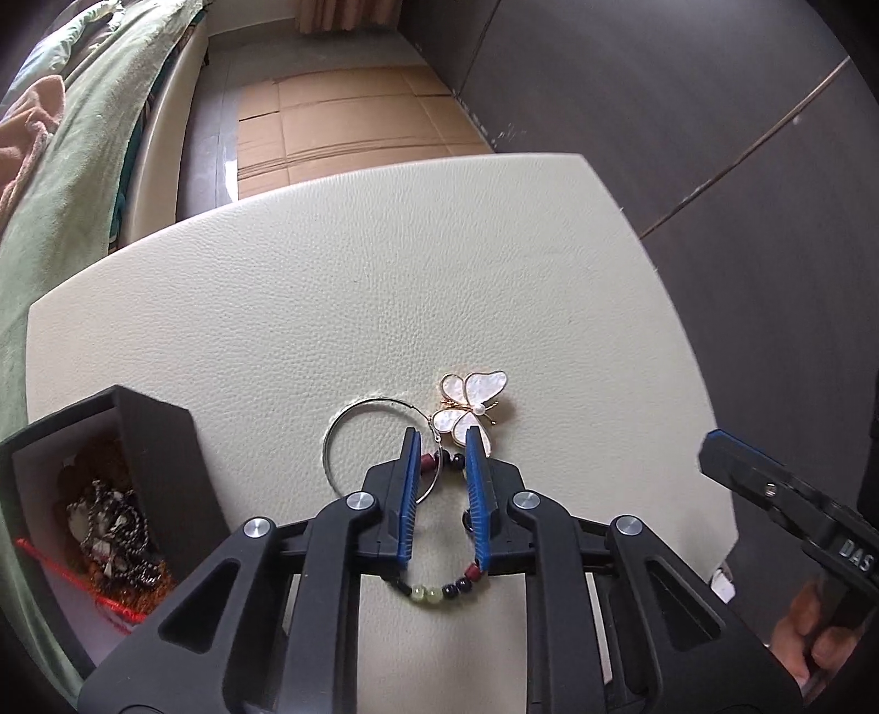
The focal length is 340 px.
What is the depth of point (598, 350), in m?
0.182
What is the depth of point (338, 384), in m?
0.143
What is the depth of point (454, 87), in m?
0.885
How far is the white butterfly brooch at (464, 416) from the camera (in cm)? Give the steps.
Physical size ≈ 3.4 cm
Edges: (458, 444), (475, 373)
Size in pixels = √((475 − 458)² + (444 − 373)²) = 73 px
Distance from the camera = focal length × physical size ÷ size in pixels = 340 × 3.4 ÷ 73 = 15.8 cm
